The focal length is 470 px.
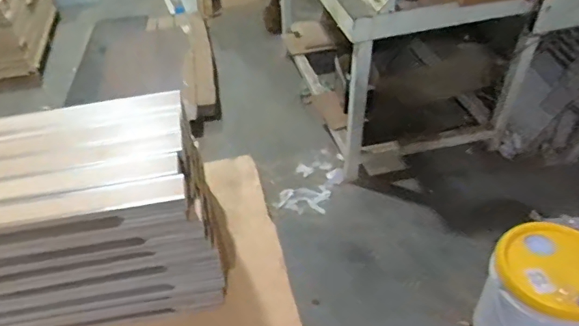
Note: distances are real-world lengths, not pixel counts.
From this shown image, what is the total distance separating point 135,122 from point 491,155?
5.893ft

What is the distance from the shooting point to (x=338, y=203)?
1970mm

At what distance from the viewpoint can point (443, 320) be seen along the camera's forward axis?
1590 mm

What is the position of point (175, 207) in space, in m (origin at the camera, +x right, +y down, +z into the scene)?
(-0.132, 0.052, 0.528)

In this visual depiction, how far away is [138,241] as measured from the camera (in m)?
0.563

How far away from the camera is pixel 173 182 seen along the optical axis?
534 mm

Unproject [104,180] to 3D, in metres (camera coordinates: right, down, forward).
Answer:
(-0.233, 0.022, 0.569)

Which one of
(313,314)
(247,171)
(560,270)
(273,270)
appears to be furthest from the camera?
(313,314)

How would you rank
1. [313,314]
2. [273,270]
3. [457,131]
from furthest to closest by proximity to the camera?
[457,131] > [313,314] > [273,270]

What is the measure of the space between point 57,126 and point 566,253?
1.405 m

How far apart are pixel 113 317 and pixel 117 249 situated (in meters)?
0.159

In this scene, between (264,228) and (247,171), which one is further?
(247,171)

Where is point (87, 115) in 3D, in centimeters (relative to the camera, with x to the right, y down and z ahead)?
(-29.6, -7.0, 66.2)

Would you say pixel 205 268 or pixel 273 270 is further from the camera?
pixel 273 270

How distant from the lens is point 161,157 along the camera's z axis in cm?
57.0

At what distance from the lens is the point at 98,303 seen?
25.59 inches

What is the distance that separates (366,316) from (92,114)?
125.3 cm

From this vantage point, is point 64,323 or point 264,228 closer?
point 64,323

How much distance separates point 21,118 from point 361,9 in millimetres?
1143

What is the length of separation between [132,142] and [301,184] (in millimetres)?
1456

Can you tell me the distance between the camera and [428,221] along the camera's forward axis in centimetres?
188.0

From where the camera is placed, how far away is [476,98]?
2.337 meters

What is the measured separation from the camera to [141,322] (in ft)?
2.203
